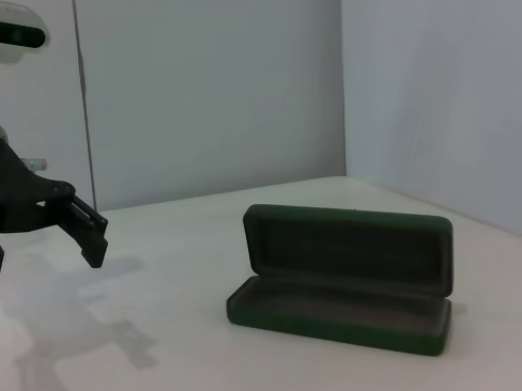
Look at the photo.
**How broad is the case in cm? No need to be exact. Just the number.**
10

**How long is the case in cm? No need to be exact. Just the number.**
16

